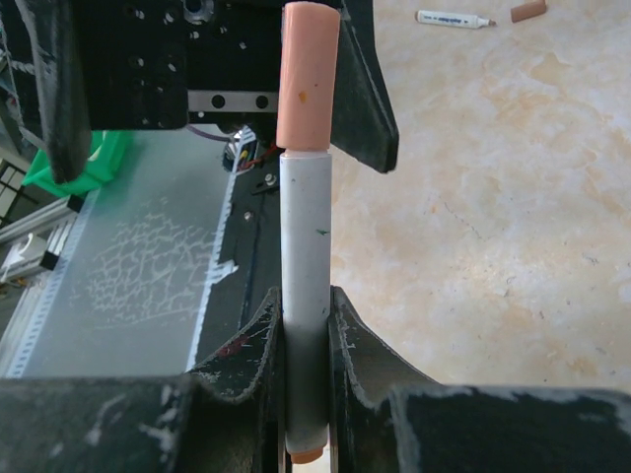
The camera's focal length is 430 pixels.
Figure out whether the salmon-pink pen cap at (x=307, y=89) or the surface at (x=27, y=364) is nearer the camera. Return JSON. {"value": "salmon-pink pen cap at (x=307, y=89)"}
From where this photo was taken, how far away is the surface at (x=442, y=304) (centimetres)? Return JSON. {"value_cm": 31.8}
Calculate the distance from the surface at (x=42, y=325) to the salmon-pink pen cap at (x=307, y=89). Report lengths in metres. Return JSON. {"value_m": 0.701}
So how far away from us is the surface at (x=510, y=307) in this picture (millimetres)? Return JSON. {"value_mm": 290}
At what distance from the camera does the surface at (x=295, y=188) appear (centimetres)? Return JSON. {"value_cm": 9.8}
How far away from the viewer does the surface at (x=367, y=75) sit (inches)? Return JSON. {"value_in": 5.5}
